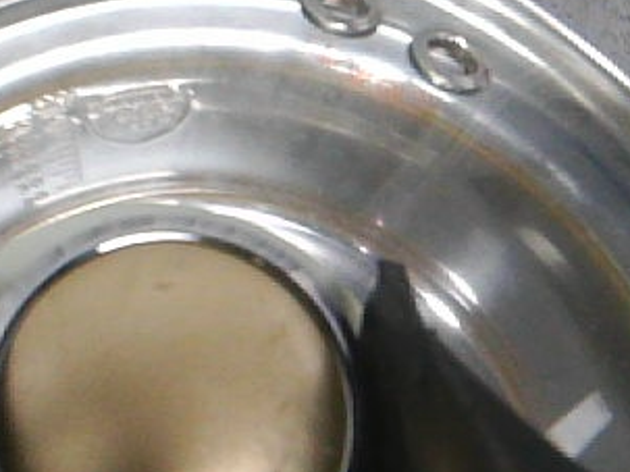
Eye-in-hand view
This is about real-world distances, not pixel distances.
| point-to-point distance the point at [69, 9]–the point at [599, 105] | 8.8 cm |
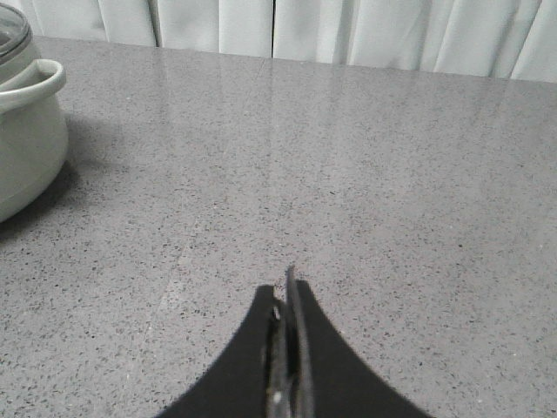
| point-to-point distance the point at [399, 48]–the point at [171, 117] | 38.2 cm |
